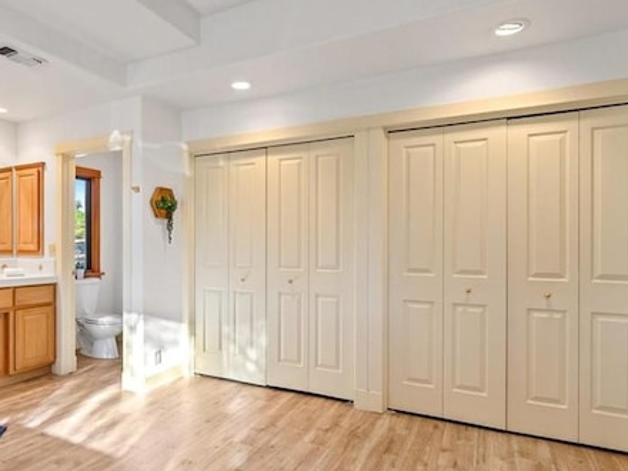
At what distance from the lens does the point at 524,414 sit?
2877 mm

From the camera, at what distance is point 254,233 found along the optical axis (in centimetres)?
368

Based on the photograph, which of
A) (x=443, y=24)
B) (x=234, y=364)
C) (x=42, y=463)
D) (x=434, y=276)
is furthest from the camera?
(x=234, y=364)

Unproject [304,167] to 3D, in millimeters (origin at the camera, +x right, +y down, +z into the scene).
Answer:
(-88, -527, 3531)

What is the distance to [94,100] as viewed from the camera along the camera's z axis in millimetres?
3566

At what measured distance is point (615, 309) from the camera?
273 cm

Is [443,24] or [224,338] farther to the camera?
[224,338]

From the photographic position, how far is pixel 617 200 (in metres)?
2.76

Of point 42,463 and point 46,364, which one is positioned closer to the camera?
point 42,463

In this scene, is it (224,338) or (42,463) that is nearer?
(42,463)

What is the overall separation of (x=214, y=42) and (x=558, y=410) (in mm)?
3198

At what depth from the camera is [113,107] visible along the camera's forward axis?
3584 mm

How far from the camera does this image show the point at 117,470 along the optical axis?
212 cm

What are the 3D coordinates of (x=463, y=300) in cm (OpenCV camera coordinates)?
(97, 44, 304)

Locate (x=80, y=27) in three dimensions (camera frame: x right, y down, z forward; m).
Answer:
(-1.49, -1.32, 2.73)

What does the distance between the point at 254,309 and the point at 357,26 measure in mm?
2213

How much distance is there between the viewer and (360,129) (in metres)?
3.26

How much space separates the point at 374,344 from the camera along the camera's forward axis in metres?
3.20

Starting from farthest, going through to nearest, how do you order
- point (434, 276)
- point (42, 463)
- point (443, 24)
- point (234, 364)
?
1. point (234, 364)
2. point (434, 276)
3. point (443, 24)
4. point (42, 463)

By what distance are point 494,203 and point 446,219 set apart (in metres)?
0.30

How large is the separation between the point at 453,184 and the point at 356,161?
678mm

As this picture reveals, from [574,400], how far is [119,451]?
8.80 ft

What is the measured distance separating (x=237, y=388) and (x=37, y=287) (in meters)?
1.95
